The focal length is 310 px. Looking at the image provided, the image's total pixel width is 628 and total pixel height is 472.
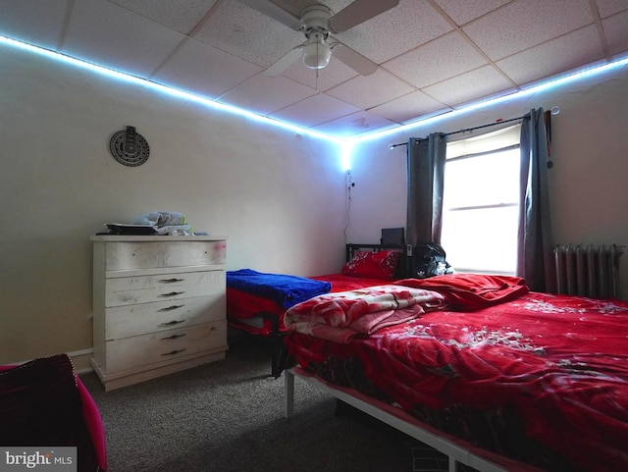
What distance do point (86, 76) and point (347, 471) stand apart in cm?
301

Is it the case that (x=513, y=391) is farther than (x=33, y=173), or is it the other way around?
(x=33, y=173)

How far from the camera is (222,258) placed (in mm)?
2486

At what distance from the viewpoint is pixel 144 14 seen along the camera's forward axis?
5.90 ft

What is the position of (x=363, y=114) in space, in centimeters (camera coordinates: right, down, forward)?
(52, -128, 330)

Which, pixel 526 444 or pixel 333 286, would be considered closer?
pixel 526 444

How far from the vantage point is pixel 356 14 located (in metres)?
1.56

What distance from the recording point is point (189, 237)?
7.52ft

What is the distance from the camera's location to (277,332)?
2191mm

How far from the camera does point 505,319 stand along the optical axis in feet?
5.07

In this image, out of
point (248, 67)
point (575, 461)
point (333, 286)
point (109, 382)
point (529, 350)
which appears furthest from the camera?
point (333, 286)

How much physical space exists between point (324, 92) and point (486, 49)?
1.26 metres

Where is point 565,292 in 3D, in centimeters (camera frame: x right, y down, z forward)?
(195, 44, 243)

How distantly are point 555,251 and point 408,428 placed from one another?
221 centimetres

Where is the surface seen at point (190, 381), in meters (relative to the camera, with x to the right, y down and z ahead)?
(-0.82, 0.96, 2.08)

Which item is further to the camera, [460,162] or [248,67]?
[460,162]

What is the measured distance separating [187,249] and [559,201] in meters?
3.05

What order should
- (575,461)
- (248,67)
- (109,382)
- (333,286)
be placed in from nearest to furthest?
(575,461) < (109,382) < (248,67) < (333,286)

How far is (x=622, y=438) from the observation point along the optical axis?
69cm

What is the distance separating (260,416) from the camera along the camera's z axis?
1.67m

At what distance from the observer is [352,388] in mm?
1294

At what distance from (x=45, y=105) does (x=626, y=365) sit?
3325mm

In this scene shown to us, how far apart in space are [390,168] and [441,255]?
4.08ft
